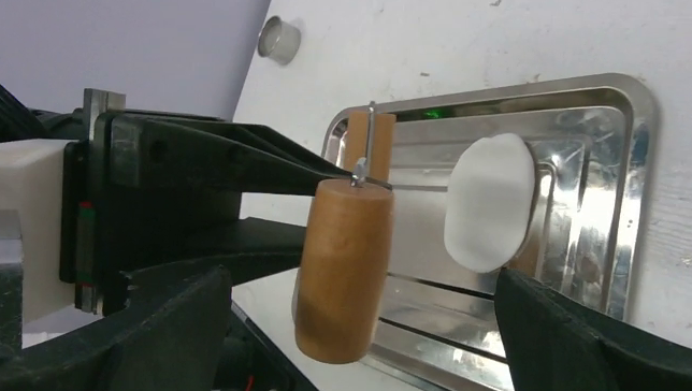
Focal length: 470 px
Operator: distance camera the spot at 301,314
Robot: 6.2 inches.
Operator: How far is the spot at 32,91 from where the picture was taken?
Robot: Roughly 25.1 inches from the viewpoint.
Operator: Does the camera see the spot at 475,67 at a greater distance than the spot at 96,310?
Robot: yes
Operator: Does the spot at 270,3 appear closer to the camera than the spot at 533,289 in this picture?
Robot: no
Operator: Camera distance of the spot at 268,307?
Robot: Looks like 23.3 inches.
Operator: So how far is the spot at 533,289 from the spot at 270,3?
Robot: They're about 29.8 inches apart.
